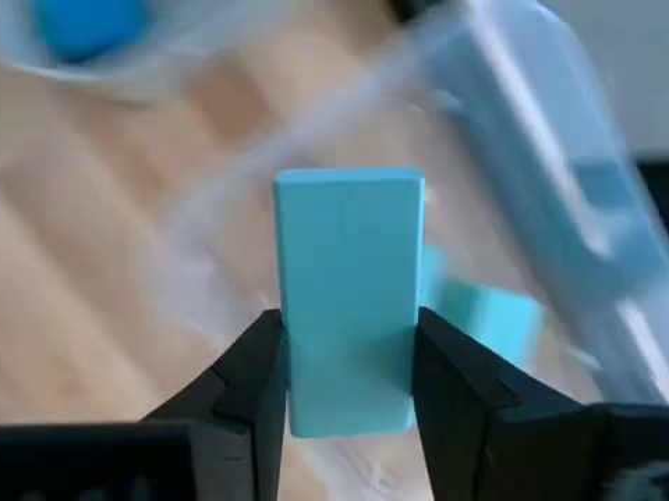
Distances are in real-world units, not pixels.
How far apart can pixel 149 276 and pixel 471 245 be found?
15.5 centimetres

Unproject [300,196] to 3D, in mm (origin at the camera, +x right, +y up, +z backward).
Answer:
(-7, 10, -85)

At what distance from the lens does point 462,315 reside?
0.201 meters

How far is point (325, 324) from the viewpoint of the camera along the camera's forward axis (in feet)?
0.305

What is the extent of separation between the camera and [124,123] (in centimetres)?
18.5

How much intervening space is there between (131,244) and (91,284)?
2.5 centimetres

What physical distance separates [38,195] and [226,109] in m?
0.088

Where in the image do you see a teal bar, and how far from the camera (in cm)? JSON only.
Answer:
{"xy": [347, 301], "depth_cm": 9.2}

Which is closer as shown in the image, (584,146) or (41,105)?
(41,105)

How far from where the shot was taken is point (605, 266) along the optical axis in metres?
0.225

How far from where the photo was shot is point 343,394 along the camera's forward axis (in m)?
0.098

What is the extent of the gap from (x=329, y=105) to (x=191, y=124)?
62 millimetres

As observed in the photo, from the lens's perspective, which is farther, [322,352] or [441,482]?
[322,352]

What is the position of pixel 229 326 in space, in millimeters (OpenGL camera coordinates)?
(-50, -36, -209)

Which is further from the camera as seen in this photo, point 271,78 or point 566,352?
point 566,352

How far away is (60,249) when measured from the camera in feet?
0.601

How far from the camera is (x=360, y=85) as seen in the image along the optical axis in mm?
206

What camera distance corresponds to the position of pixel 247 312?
210mm
